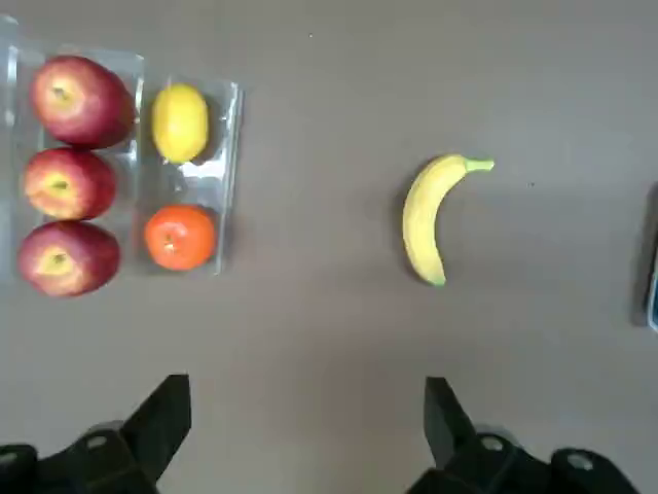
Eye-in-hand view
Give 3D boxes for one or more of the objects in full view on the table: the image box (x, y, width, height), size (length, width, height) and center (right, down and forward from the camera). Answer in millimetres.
yellow banana: [403, 154, 92, 132], [164, 86, 33], [133, -40, 502] mm

